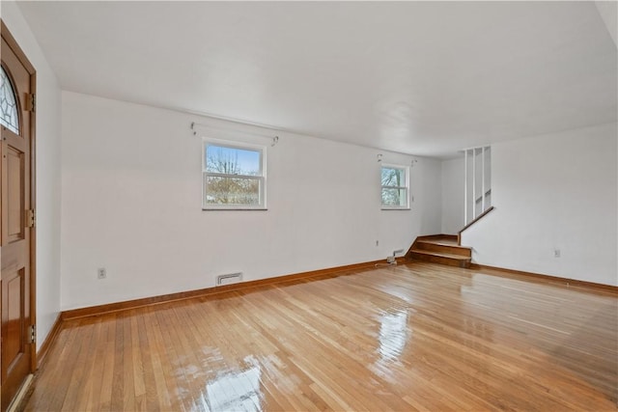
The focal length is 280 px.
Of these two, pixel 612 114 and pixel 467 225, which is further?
pixel 467 225

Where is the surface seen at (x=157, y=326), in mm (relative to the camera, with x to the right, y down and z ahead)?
(-1467, 1172, 2758)

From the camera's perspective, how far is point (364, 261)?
18.3 feet

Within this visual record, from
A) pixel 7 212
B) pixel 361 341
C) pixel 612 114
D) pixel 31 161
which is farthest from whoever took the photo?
pixel 612 114

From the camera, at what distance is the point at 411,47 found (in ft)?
6.91

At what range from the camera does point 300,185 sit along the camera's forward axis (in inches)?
185

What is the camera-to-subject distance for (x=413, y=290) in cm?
402

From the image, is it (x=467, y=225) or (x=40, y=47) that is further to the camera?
(x=467, y=225)

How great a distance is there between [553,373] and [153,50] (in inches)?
148

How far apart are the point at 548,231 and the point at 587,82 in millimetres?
2863

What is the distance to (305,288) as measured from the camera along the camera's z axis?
414cm

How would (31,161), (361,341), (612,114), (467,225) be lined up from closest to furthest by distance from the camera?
(31,161)
(361,341)
(612,114)
(467,225)

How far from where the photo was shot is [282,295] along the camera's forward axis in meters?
3.77

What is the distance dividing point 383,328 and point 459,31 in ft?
8.26

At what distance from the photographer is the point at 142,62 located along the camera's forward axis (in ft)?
7.72

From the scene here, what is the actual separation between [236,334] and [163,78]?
97.2 inches

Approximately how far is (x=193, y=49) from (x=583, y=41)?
283cm

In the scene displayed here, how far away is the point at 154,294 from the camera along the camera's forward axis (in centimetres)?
339

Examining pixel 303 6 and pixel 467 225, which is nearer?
pixel 303 6

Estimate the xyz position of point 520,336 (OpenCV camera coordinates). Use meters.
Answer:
(1.93, 1.19, 2.58)

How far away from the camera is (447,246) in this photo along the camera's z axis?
19.8 feet

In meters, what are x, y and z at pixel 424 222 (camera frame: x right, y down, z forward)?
(2.79, 0.40, 6.86)

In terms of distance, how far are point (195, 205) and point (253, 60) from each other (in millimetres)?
2076
